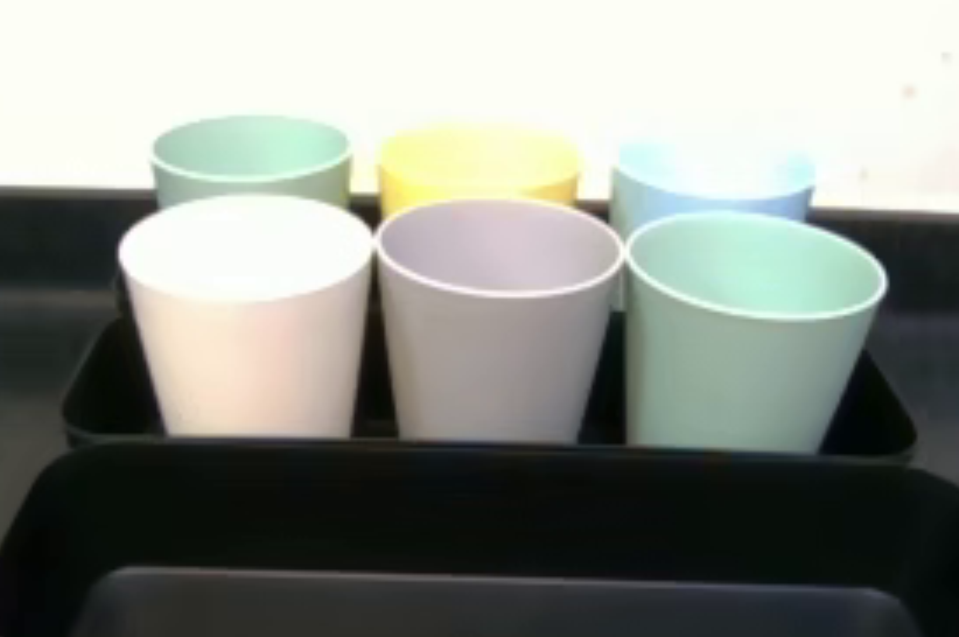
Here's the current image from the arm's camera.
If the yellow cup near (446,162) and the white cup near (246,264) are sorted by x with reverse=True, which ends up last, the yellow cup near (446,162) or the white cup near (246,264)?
The white cup.
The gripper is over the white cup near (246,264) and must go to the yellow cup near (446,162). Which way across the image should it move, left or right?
Right.
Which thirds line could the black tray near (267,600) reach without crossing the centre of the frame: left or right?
Left.
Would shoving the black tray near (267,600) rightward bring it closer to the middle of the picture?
Yes.
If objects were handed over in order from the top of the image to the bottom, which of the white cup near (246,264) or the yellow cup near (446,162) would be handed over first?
The yellow cup.
